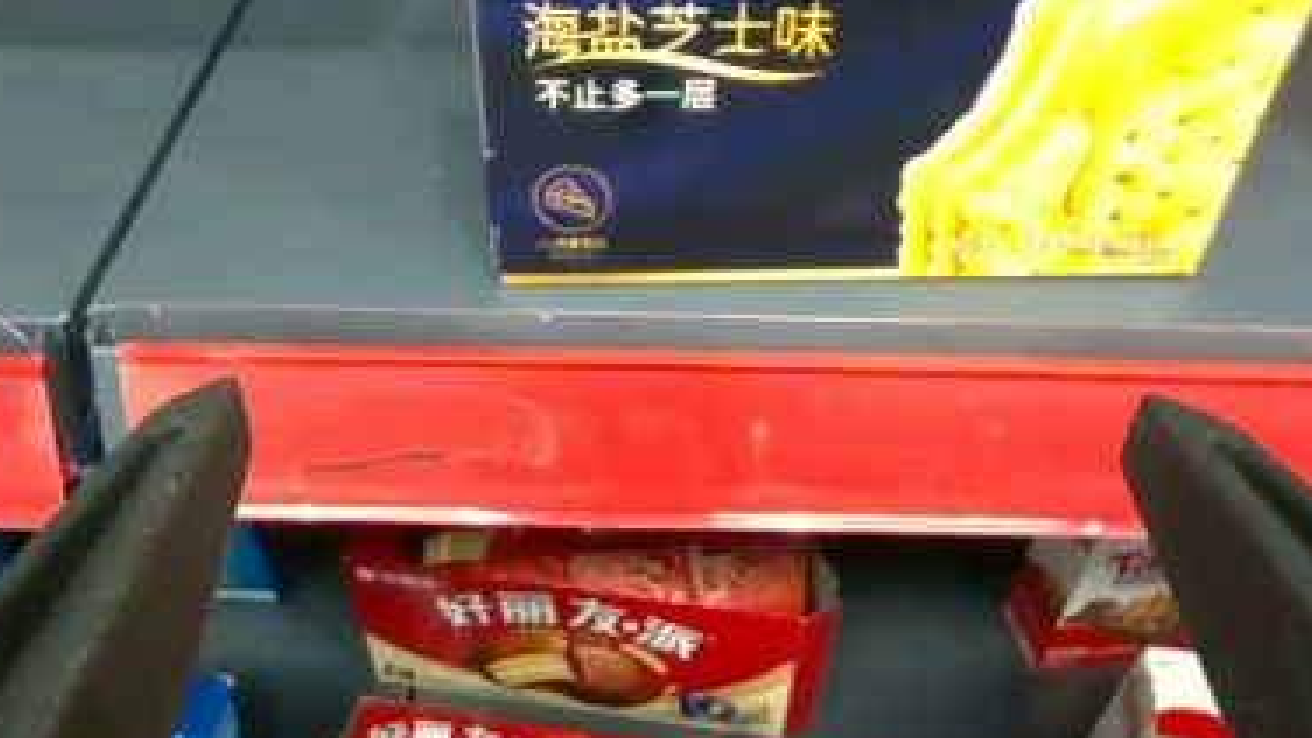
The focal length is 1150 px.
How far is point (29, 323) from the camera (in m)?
0.26
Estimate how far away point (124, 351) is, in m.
0.26
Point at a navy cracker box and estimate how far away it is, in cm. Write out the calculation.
Position in the image: (886, 54)
Edge pixels: (481, 55), (1289, 55)
Span in pixels = 1289 − 481 = 808 px
Real span ≈ 15.9 cm
Distance = focal length × real span ÷ span in pixels = 1150 × 15.9 ÷ 808 = 22.6 cm
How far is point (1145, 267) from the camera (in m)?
0.26
